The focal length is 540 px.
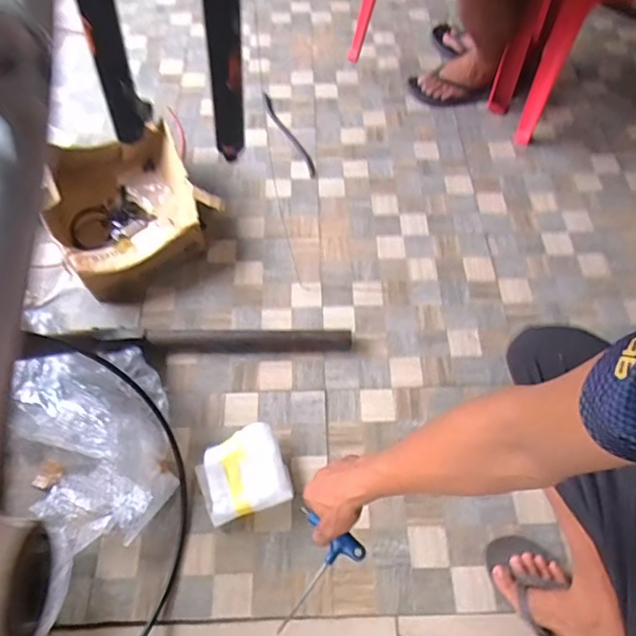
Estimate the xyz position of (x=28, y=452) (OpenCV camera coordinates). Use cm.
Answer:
(-54.0, 25.1, 100.0)

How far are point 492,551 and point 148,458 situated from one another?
61.3 cm

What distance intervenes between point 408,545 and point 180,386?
0.535 m

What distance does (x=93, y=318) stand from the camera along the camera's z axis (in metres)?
1.161

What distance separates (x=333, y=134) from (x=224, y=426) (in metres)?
0.868

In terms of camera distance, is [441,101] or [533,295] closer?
[533,295]

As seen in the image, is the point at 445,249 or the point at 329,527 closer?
the point at 329,527

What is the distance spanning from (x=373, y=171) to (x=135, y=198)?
1.995 ft

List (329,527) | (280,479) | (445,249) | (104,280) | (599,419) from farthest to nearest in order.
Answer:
(445,249) → (104,280) → (280,479) → (329,527) → (599,419)

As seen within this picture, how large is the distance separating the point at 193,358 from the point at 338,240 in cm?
44.6

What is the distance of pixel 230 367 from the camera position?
43.54 inches

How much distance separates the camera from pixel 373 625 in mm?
858

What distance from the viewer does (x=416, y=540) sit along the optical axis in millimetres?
922

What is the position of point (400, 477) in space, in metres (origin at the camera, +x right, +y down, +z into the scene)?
(0.082, 0.160, 0.538)

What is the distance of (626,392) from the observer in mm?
306

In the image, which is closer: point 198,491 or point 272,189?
point 198,491

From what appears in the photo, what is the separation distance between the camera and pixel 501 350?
111.7cm

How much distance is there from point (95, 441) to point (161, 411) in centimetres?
12.7

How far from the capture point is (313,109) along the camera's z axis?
5.083 ft

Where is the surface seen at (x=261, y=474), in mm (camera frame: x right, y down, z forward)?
(-99, 273, 936)

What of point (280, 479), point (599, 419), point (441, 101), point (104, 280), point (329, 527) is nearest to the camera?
point (599, 419)

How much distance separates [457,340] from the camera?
1132 mm

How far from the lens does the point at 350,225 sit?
1.311 metres
